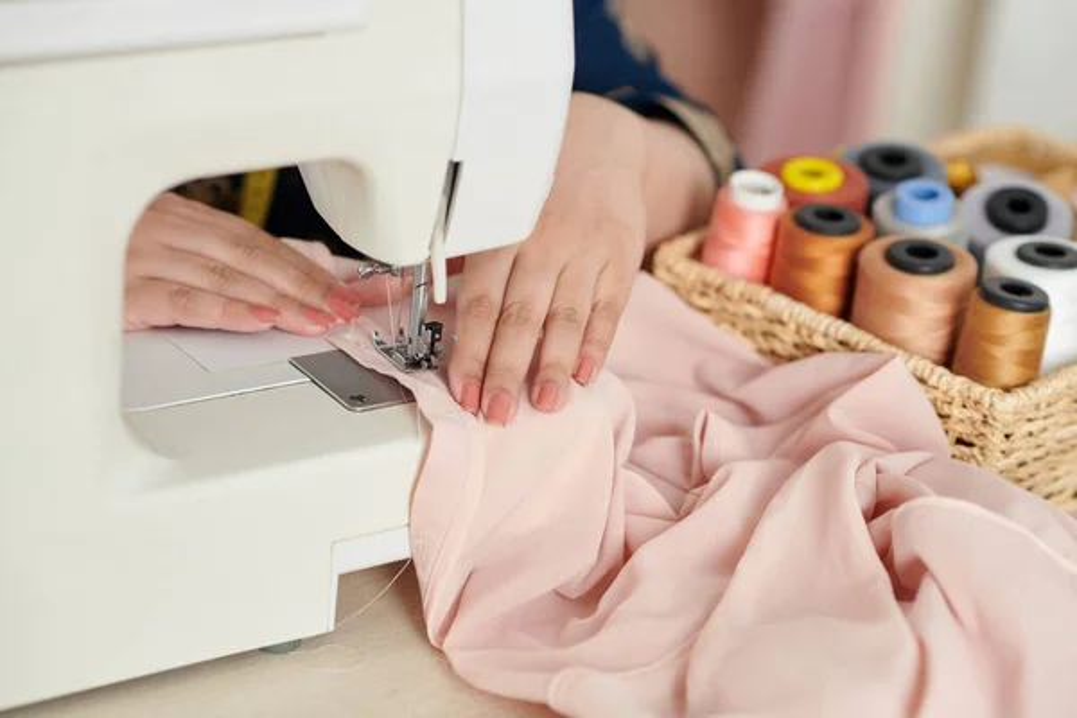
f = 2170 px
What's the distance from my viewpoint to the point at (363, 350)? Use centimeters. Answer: 98.9 centimeters
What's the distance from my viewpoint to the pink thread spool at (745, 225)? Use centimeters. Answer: 112.9 centimeters
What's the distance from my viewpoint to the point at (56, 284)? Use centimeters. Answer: 85.3 centimeters
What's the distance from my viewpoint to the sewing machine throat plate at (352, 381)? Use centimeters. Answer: 96.9 centimeters
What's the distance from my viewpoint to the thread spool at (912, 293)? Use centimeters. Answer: 105.5 centimeters
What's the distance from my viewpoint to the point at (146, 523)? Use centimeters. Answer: 89.5 centimeters
